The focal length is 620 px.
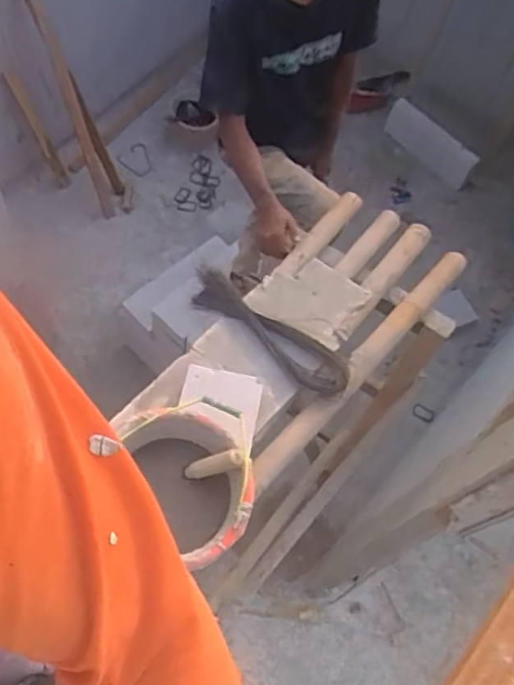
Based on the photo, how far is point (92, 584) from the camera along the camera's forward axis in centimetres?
22.0

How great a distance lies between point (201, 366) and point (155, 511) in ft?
3.464

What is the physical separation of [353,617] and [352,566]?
0.805 feet

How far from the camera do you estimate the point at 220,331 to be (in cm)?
144.9

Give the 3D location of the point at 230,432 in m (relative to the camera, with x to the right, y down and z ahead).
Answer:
(-0.050, 0.163, 1.110)

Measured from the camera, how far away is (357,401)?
2344 mm

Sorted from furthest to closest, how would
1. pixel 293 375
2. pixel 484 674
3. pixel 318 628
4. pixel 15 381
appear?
pixel 318 628 → pixel 293 375 → pixel 484 674 → pixel 15 381

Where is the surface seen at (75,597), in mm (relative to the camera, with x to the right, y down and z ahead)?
(-69, 96, 218)

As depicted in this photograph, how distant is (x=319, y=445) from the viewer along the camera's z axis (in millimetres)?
2411

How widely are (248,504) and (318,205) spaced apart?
0.935 meters

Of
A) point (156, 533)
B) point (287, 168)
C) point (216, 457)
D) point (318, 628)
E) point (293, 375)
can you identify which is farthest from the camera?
point (318, 628)

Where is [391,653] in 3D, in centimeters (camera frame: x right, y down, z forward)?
(54.5, 127.1, 245.5)

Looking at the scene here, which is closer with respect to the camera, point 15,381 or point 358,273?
point 15,381

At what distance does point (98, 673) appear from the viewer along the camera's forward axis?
243mm

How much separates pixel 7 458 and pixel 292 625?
261.9 cm

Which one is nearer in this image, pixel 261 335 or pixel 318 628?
pixel 261 335

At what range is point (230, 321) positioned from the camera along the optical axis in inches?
57.15

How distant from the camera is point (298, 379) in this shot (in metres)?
1.391

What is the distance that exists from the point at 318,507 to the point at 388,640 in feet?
3.809

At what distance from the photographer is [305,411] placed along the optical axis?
1.354m

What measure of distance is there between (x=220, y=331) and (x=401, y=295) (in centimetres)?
46.1

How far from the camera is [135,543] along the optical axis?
0.824ft

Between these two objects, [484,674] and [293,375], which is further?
[293,375]
